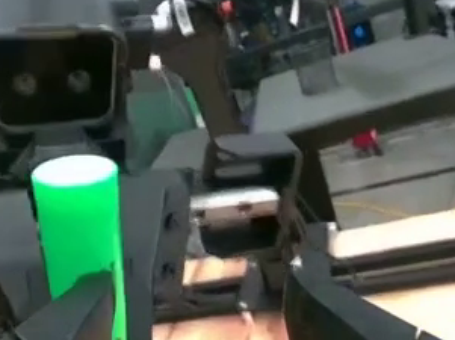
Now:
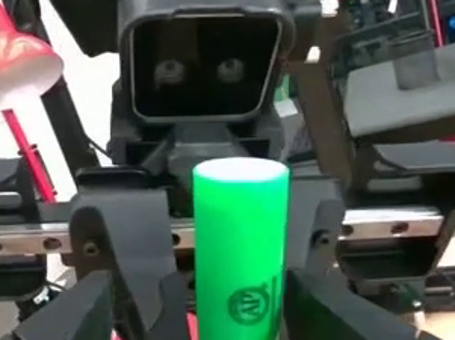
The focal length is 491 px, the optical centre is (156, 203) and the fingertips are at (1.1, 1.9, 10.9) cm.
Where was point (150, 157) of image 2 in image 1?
[16, 163]
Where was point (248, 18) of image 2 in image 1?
[83, 34]
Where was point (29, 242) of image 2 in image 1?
out of view
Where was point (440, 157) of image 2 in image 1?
[269, 144]
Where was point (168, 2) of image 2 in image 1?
[10, 22]
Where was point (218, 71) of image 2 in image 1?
[68, 82]
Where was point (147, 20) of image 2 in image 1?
out of view
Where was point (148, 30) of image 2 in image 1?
[0, 48]
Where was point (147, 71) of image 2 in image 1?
[3, 85]
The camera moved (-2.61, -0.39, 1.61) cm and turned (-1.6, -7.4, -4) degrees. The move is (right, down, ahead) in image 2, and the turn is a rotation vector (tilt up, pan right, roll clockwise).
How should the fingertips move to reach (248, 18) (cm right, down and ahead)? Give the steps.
Match in image 1: (83, 34)
Lens distortion: small
With the camera's turn undone = (83, 34) rotated by (1.6, 7.4, 4) degrees = (159, 18)
Shift in x = 159 − 248 = -89 px
Pixels from centre = 159 − 156 = 3 px
Depth = (focal length × move right − pixels from centre × move ahead) ÷ shift = (491 × (-2.61) − 3 × 1.61) ÷ (-89) = (-1281.51 − 4.83) ÷ (-89) = -1286.34 ÷ (-89) = 14.5 cm
Right of the camera = (x − centre x) × depth ÷ focal length = (248 − 156) × 14.5 ÷ 491 = 2.7 cm
Down from the camera = (y − centre y) × depth ÷ focal length = (18 − 203) × 14.5 ÷ 491 = -5.5 cm
Offset = (right, down, depth) − fingertips = (2.7, -5.5, 14.5) − (1.1, 1.9, 10.9) = (1.6, -7.4, 3.6) cm
Between the fingers? no
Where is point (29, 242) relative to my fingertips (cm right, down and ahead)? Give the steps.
Match in image 1: out of view, so can't triangulate
Depth ≈ 16.6 cm
Right of the camera = (x − centre x) × depth ÷ focal length = (29 − 156) × 16.6 ÷ 491 = -4.3 cm
Down from the camera = (y − centre y) × depth ÷ focal length = (242 − 203) × 16.6 ÷ 491 = 1.3 cm
Offset = (right, down, depth) − fingertips = (-4.3, 1.3, 16.6) − (1.1, 1.9, 10.9) = (-5.4, -0.6, 5.7) cm
Between the fingers? no
